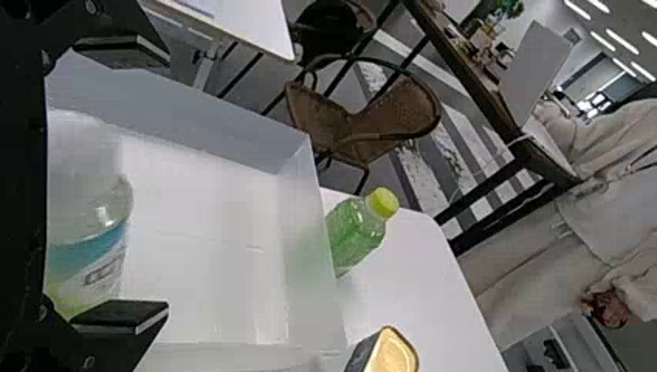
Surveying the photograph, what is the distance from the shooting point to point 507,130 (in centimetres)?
98.9

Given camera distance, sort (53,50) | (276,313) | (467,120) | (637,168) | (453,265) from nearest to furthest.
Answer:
(53,50)
(276,313)
(453,265)
(637,168)
(467,120)

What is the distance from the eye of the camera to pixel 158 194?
36.5 centimetres

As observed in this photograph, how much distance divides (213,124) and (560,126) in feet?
4.112

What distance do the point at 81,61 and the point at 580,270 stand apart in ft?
4.388

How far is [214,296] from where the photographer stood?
32.9cm

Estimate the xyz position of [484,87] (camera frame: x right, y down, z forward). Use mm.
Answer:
(537, -337, 1154)

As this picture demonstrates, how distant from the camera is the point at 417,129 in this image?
1.421 m

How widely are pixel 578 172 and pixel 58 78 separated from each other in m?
1.312

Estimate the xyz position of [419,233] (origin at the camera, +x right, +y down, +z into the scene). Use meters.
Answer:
(0.165, 0.089, 0.615)

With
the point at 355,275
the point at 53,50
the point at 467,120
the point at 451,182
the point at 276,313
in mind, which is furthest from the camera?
the point at 467,120

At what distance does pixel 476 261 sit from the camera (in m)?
1.314

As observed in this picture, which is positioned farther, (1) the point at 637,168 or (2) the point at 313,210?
(1) the point at 637,168

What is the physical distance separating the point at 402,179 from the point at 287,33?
1.533 metres

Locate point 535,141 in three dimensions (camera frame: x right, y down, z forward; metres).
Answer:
(0.602, -0.125, 0.971)

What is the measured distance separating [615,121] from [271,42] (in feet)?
3.725

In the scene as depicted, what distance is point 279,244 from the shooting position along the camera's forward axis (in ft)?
1.358

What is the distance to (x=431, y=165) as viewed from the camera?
2.834 meters

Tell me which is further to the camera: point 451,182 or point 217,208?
point 451,182

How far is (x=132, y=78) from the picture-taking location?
34.3 cm

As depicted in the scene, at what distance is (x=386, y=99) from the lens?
62.88 inches

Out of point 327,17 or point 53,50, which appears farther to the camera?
point 327,17

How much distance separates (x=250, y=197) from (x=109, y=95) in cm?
19.1
